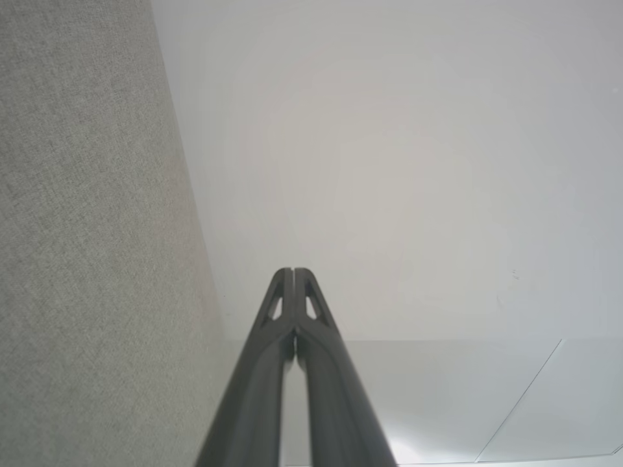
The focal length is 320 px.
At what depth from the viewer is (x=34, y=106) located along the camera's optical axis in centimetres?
15.1

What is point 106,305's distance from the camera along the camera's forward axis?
0.685 ft

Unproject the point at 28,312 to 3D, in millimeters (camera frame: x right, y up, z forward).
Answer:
(-140, -39, 149)

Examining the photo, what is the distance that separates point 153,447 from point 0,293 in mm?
218

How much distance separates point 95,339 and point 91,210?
8.3 cm

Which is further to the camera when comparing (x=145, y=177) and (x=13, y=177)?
(x=145, y=177)

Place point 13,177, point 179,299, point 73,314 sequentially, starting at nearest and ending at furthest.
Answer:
point 13,177, point 73,314, point 179,299

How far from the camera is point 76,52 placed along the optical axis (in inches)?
7.12

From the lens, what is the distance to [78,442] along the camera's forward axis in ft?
0.609

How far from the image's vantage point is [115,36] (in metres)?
0.226

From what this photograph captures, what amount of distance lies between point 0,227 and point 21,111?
0.189ft

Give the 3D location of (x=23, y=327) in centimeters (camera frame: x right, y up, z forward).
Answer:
(-14.0, -4.6, 14.7)

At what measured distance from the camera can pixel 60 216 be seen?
0.554 feet

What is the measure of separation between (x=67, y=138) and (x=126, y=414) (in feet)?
0.662

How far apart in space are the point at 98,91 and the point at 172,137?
135 millimetres

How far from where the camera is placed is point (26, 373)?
148 millimetres

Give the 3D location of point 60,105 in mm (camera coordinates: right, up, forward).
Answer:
(-142, 73, 169)

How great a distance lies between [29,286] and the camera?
15.0 cm

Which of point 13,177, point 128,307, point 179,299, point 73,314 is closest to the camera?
point 13,177

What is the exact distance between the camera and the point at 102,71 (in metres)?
0.209

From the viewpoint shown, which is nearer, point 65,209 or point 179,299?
point 65,209

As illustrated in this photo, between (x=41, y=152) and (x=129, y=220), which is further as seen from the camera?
(x=129, y=220)

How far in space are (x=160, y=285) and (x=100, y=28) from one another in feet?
0.685
